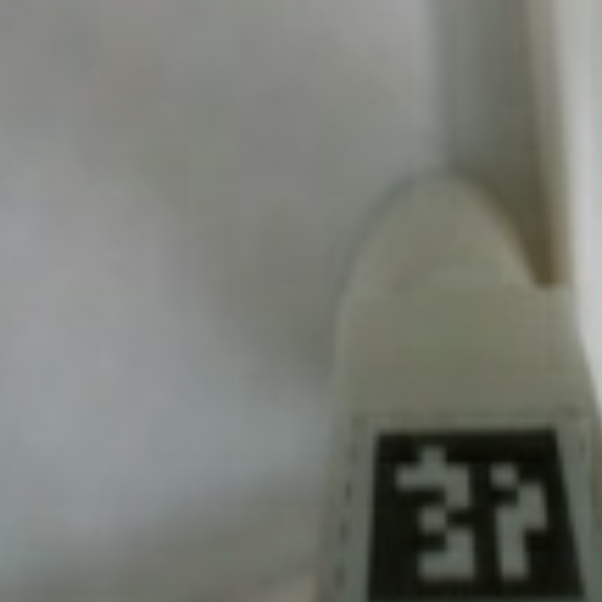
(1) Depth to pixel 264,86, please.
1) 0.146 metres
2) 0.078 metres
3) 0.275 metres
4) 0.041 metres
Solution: 1) 0.146 metres
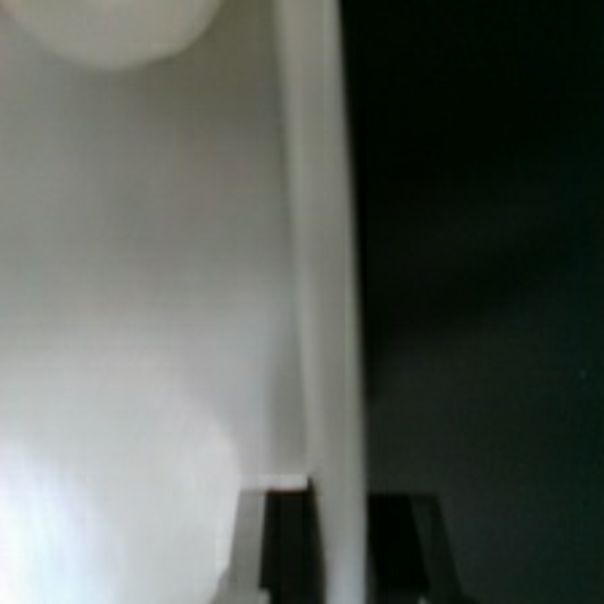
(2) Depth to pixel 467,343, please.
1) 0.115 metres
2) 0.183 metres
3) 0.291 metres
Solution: 1) 0.115 metres
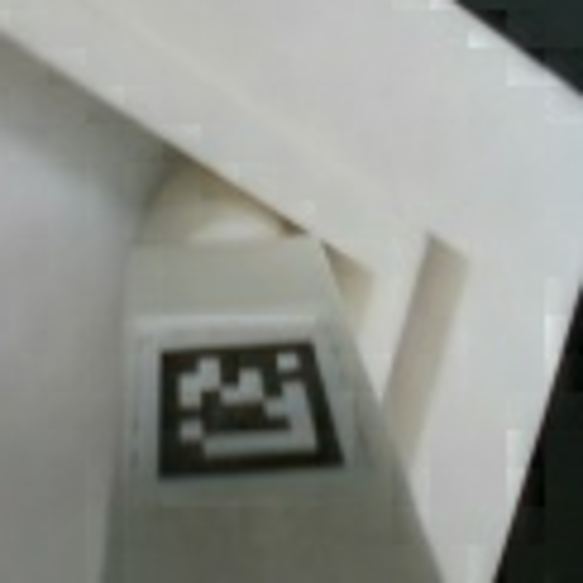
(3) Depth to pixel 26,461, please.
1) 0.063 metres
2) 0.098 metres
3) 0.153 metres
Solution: 3) 0.153 metres
